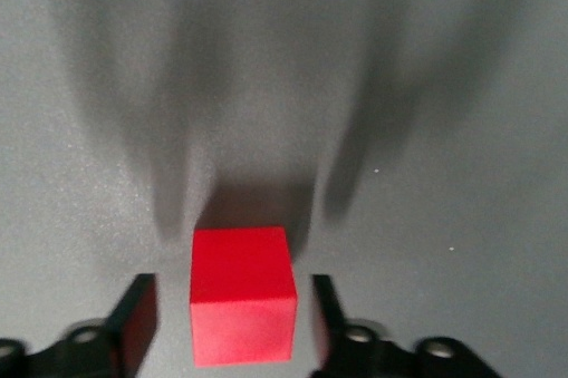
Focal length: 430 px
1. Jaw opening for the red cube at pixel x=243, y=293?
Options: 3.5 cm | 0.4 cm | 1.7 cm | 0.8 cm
3.5 cm
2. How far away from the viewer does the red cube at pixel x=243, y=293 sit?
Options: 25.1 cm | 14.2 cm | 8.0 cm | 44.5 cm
14.2 cm
